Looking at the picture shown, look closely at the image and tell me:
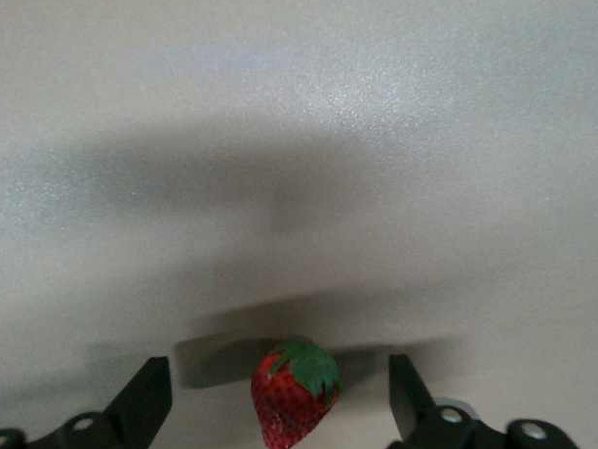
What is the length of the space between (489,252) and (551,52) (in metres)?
0.070

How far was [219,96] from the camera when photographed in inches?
4.97

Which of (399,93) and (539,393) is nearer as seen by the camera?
(399,93)

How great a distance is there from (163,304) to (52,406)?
0.215 ft

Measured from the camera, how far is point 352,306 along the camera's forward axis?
142 mm

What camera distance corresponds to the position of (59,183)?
133 millimetres

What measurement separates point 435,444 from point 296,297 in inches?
2.62

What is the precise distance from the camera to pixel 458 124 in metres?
0.127

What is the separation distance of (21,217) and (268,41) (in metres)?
0.107

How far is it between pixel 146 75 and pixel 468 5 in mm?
107

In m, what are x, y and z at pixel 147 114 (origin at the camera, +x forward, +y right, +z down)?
(0.128, -0.051, -0.037)

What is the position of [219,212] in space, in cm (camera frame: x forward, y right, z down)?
(13.4, -2.8, -0.4)

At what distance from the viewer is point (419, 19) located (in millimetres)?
120

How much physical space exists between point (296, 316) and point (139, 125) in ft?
0.289

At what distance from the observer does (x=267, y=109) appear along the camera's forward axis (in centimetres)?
12.7

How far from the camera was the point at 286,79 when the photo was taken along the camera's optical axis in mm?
125

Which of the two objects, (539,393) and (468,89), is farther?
(539,393)

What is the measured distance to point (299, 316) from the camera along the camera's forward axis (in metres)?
0.143

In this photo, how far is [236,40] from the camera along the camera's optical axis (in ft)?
0.402

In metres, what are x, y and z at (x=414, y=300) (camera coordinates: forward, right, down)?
(0.141, 0.043, 0.028)
